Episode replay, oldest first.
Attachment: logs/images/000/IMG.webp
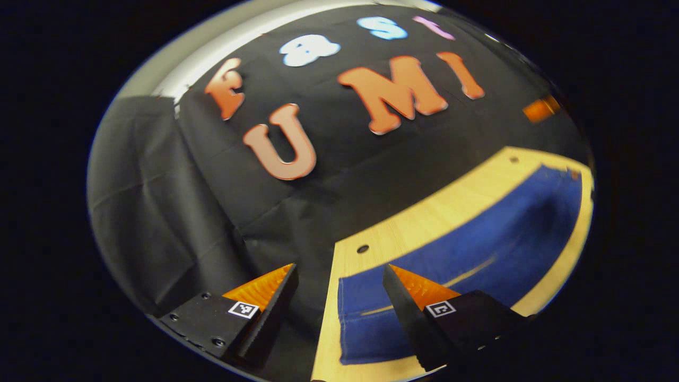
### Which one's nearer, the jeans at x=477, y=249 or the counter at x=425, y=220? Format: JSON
{"estimate": "jeans"}

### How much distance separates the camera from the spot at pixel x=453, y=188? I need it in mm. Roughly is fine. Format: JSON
{"estimate_mm": 613}

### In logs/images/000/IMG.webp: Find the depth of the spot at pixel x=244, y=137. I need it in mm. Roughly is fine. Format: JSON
{"estimate_mm": 547}

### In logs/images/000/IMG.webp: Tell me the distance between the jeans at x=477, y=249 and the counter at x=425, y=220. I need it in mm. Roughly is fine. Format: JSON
{"estimate_mm": 268}

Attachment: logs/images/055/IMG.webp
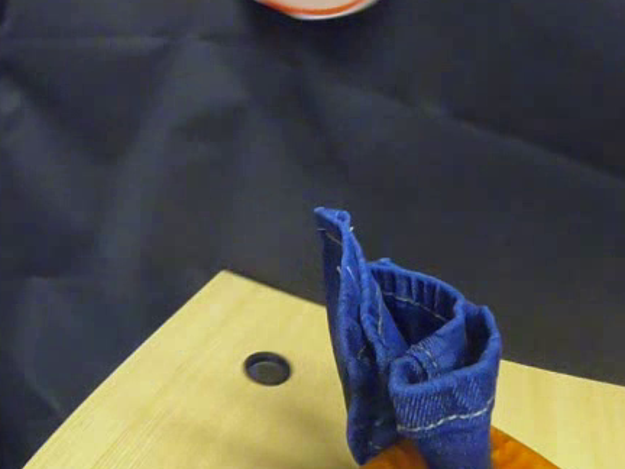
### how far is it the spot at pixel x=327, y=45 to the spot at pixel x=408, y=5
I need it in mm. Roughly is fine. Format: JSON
{"estimate_mm": 99}

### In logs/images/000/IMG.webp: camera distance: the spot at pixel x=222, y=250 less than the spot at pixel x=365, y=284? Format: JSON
{"estimate": false}

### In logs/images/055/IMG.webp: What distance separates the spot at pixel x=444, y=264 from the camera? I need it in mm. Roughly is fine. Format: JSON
{"estimate_mm": 527}

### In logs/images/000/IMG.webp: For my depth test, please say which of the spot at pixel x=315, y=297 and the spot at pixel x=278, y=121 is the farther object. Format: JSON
{"estimate": "spot at pixel x=315, y=297"}

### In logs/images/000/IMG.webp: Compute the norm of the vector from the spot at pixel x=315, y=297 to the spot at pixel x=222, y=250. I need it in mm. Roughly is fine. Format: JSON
{"estimate_mm": 544}

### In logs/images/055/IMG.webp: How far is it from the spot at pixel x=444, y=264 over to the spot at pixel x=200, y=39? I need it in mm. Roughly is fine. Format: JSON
{"estimate_mm": 432}

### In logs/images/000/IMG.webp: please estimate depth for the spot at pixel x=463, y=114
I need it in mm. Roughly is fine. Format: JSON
{"estimate_mm": 450}

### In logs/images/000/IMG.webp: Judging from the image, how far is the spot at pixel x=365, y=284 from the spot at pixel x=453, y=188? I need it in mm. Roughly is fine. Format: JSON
{"estimate_mm": 563}

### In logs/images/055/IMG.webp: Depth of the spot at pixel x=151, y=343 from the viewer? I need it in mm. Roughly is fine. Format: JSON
{"estimate_mm": 541}

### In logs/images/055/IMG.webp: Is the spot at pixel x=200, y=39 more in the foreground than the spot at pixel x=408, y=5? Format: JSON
{"estimate": false}

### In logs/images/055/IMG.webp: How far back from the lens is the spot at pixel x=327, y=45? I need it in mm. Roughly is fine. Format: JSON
{"estimate_mm": 441}

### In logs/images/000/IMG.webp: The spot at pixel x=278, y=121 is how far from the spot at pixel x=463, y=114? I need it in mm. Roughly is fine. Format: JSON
{"estimate_mm": 692}

